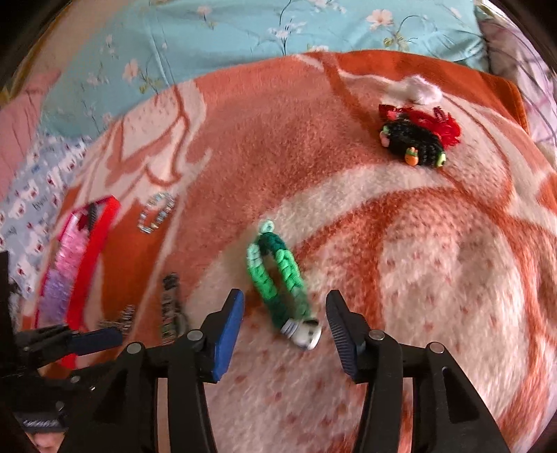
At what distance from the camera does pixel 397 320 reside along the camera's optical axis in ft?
0.36

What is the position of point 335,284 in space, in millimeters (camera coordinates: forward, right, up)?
(137, 35, -30)

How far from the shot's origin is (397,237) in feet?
0.46

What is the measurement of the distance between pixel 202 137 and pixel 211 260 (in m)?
0.24

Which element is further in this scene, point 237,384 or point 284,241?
point 284,241

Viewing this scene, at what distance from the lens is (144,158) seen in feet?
1.10

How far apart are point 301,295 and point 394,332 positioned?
0.207 ft

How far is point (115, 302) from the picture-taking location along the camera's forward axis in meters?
0.20

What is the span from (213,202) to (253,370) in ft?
0.57

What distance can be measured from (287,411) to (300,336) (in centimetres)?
4.7

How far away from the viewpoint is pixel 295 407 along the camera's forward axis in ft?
0.30

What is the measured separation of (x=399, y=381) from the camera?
0.165 feet

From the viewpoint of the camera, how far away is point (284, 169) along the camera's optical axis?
211 millimetres

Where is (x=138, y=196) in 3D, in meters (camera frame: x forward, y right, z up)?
(0.294, -0.241, 0.070)

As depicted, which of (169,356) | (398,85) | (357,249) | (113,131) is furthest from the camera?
(113,131)

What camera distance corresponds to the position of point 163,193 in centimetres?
29.0

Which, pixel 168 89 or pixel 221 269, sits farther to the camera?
pixel 168 89

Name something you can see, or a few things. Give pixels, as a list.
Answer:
- green bracelet [278,278]
